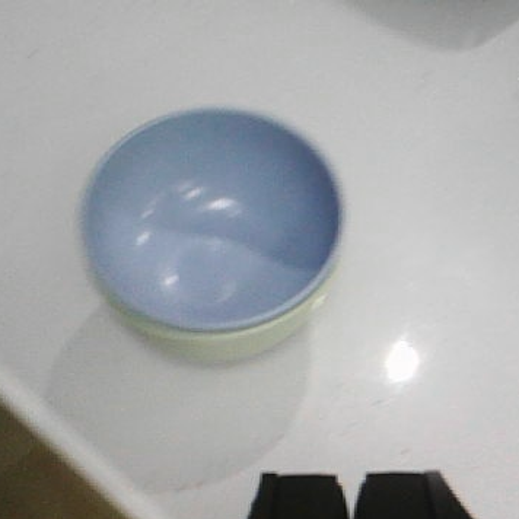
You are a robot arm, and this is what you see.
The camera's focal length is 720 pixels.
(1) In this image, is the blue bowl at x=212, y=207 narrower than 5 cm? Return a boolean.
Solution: false
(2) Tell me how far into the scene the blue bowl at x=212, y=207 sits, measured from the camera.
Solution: roughly 428 mm
